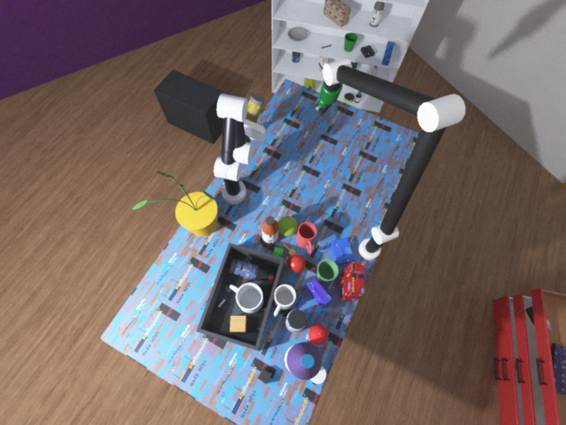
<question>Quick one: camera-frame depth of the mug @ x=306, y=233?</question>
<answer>About 1190 mm.</answer>
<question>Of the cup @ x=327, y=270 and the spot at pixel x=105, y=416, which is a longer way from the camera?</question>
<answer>The spot at pixel x=105, y=416.</answer>
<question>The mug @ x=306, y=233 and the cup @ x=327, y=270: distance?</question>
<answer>About 159 mm.</answer>
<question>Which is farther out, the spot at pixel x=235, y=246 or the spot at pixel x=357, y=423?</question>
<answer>The spot at pixel x=357, y=423.</answer>
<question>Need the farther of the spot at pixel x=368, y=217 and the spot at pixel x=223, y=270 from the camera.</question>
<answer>The spot at pixel x=368, y=217.</answer>
